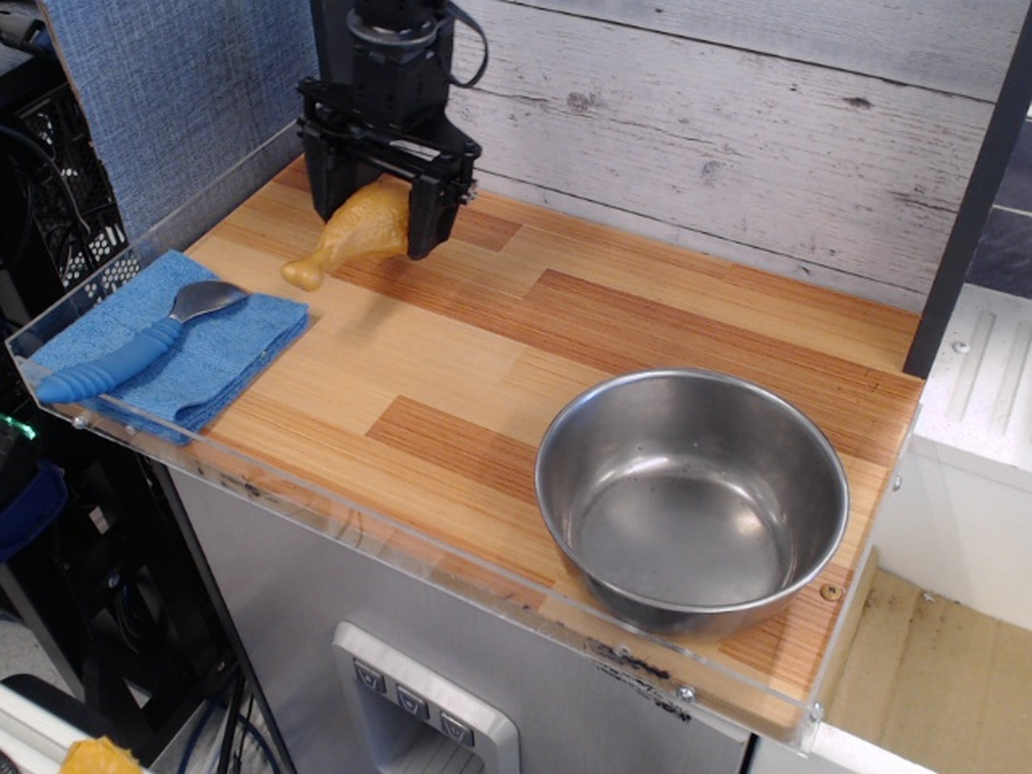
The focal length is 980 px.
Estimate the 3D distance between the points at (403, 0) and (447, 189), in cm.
8.8
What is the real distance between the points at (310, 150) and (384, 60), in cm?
7.1
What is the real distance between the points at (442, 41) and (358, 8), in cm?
4.6
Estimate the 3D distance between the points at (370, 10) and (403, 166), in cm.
7.7
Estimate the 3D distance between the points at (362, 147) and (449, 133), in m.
0.048
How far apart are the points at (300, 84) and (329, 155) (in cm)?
3.6
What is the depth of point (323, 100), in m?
0.476
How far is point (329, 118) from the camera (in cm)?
48.5
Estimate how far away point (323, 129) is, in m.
0.484
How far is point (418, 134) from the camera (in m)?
0.463
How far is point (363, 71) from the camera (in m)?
0.450
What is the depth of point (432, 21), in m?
0.449
